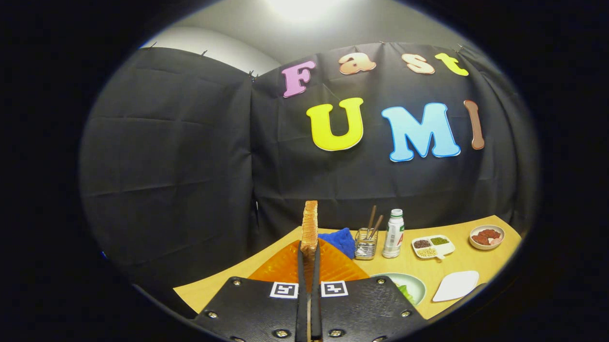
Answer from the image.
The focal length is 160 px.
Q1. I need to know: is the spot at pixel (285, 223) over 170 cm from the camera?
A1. no

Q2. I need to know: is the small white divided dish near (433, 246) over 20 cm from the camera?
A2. yes

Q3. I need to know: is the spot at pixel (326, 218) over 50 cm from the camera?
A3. yes

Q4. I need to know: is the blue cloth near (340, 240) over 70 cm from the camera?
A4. no

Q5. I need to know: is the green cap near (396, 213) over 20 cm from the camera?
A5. yes

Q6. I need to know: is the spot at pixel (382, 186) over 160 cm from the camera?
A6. no

